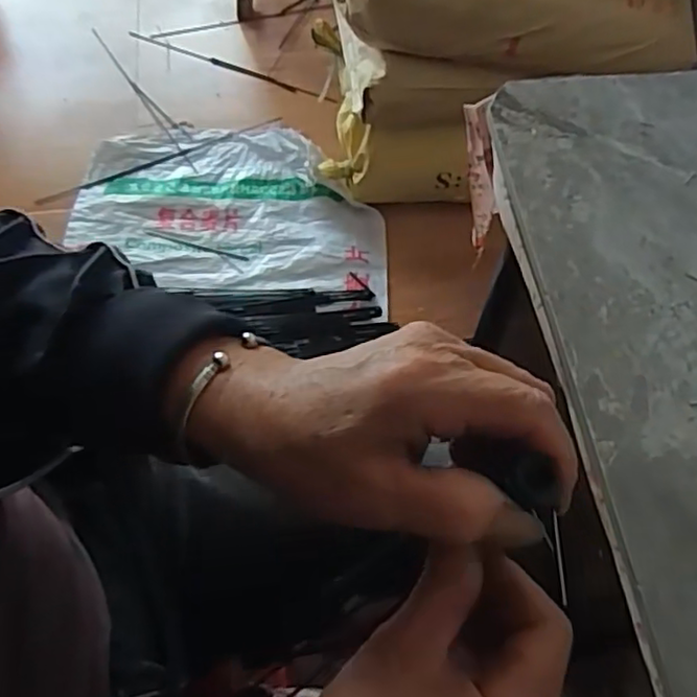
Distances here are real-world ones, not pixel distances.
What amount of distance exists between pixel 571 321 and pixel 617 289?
3.9cm

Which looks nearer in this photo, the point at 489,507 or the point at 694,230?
the point at 489,507

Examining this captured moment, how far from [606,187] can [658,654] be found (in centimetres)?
28.8

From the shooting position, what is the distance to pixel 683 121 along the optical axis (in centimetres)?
47.4

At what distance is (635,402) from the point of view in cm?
37.3

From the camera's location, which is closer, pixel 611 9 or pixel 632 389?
pixel 632 389

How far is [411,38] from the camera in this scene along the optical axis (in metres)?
1.138

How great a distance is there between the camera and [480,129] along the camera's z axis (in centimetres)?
51.6

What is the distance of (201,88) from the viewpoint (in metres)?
1.669

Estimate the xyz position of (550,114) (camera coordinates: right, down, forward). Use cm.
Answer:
(15.1, -17.3, 48.1)

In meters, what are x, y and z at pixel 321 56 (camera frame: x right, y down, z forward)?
(-0.057, -0.748, 1.716)

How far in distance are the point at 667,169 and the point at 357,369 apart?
339mm

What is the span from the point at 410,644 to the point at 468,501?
0.194ft

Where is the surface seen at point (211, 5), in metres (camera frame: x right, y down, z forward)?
(-0.352, -0.920, 1.817)

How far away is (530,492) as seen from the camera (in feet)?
0.736

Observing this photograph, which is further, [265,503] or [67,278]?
[265,503]

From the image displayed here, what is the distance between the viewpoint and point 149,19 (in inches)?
72.19

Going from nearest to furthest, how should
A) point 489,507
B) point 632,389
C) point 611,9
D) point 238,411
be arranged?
point 489,507 < point 238,411 < point 632,389 < point 611,9

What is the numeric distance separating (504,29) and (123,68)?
1.027 metres

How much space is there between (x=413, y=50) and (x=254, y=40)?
0.796 m

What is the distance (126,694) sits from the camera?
1.282 feet

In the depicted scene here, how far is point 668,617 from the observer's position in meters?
0.322

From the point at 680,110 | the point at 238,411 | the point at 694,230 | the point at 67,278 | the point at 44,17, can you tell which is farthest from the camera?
the point at 44,17
